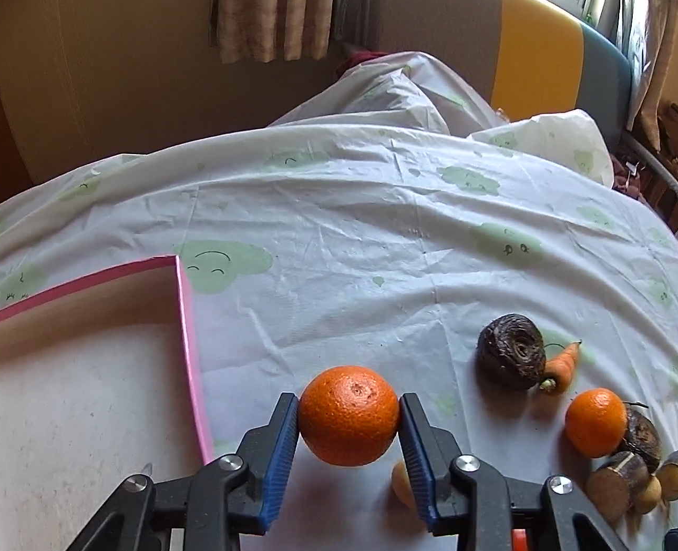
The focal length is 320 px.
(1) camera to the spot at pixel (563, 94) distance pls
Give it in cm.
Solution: 80.0 centimetres
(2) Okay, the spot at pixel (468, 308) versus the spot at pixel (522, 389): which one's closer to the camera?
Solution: the spot at pixel (522, 389)
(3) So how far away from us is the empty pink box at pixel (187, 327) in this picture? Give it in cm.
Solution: 13.8 centimetres
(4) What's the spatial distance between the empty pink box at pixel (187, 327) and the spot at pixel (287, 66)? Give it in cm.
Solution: 93.8 centimetres
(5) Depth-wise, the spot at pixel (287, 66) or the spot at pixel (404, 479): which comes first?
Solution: the spot at pixel (404, 479)
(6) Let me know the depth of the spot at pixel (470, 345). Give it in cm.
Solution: 17.6 centimetres
